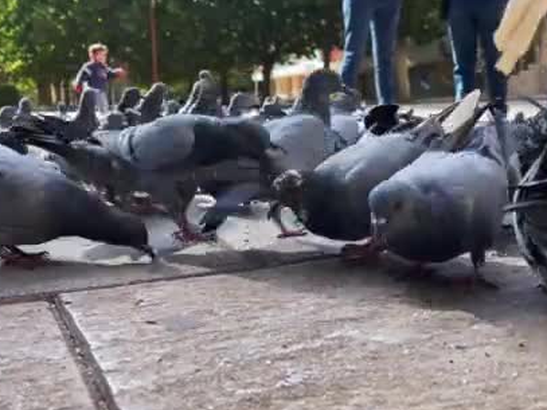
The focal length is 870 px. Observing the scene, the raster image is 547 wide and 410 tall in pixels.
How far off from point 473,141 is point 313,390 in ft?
4.56

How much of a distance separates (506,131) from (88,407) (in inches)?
73.9

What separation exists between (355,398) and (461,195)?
3.01 ft

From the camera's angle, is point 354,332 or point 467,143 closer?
point 354,332

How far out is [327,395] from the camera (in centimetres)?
171

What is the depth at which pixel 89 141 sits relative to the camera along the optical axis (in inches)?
151

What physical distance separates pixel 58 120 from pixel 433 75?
28420 millimetres

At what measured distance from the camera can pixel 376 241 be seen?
106 inches

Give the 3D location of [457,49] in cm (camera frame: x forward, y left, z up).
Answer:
(619, -132, 112)

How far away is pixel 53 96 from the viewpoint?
3928cm

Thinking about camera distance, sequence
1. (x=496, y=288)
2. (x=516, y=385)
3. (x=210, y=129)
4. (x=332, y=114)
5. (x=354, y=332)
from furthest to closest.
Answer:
1. (x=332, y=114)
2. (x=210, y=129)
3. (x=496, y=288)
4. (x=354, y=332)
5. (x=516, y=385)

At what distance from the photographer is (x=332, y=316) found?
89.2 inches

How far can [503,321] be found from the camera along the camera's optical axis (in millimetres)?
2175

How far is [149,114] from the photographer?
17.0ft

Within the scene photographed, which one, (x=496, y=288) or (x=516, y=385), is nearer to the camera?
(x=516, y=385)

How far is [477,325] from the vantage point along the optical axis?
2146 millimetres

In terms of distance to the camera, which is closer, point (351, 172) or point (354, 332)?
point (354, 332)

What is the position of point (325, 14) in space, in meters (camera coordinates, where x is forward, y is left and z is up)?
(27.15, -1.65, 5.99)

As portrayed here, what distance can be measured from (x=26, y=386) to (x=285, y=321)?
2.27 feet

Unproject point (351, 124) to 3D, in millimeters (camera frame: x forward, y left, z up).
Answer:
(4915, -443, 458)

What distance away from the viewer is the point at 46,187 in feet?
9.45

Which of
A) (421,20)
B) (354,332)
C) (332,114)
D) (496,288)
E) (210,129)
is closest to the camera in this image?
(354,332)

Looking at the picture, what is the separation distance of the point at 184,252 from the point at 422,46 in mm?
27718
